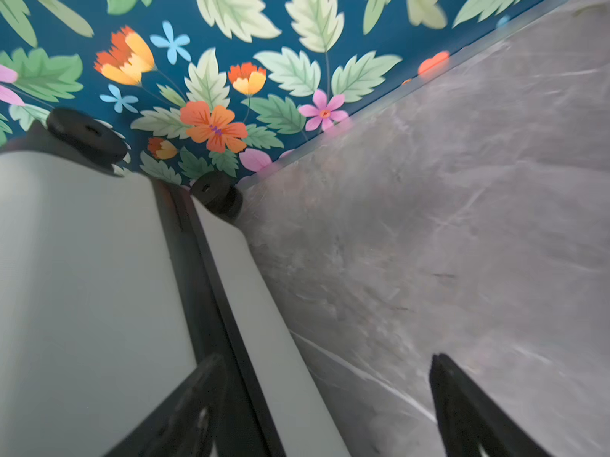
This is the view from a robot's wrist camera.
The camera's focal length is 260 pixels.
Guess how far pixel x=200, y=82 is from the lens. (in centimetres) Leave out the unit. 27.6
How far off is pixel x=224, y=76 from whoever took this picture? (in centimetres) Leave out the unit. 27.2
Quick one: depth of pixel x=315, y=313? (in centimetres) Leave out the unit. 25.5
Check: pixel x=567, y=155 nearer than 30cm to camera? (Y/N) Y
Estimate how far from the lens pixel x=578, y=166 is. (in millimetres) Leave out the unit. 165
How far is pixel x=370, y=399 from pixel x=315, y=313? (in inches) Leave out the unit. 3.2
